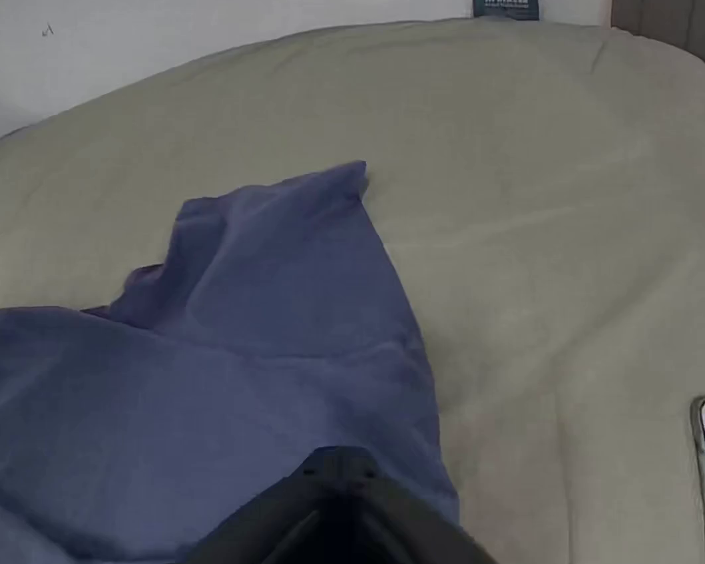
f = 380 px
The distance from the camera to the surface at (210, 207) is 0.308 metres.
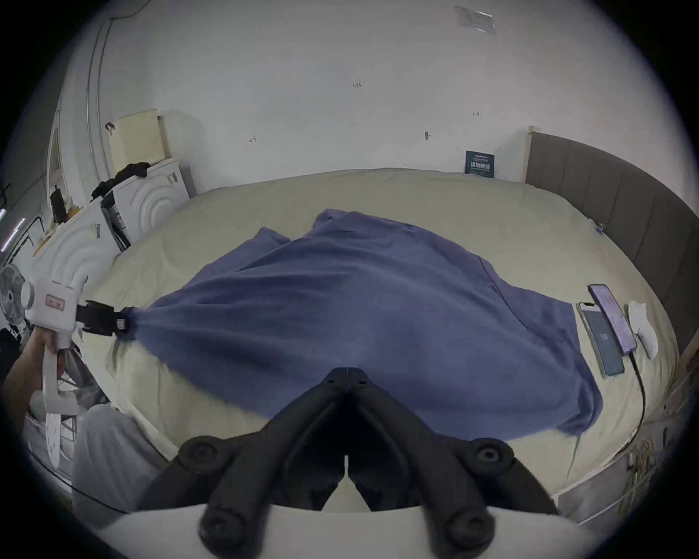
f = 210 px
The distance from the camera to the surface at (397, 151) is 0.927 metres.
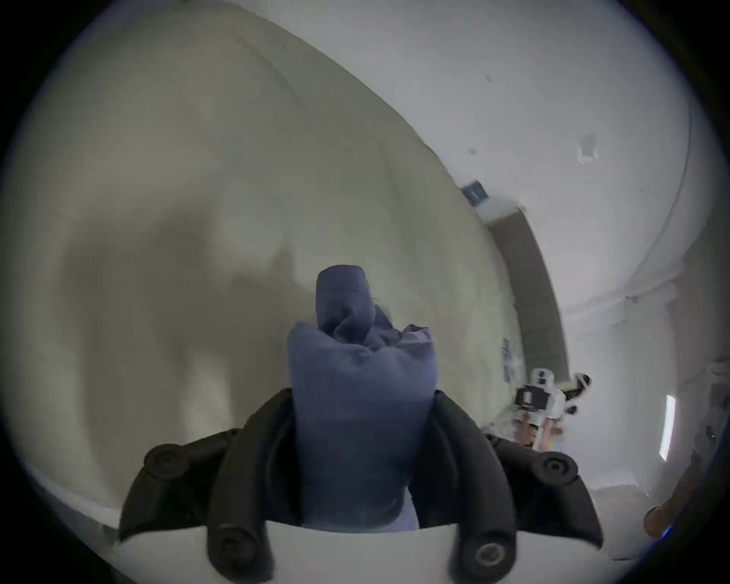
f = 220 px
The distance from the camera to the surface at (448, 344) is 0.367 metres.
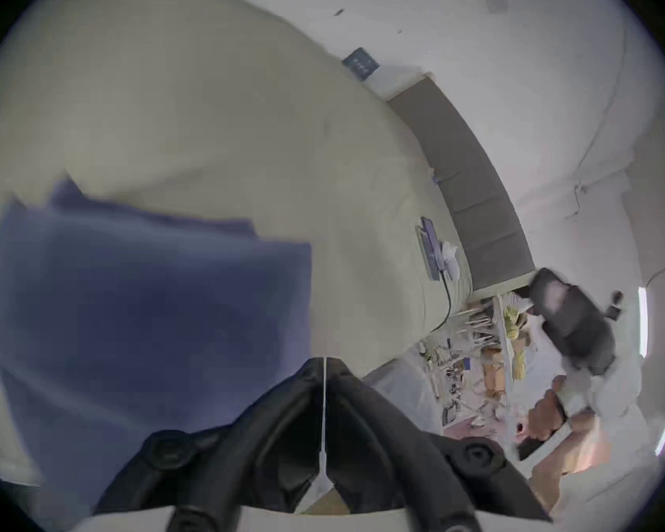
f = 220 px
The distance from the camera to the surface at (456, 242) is 0.754 metres.
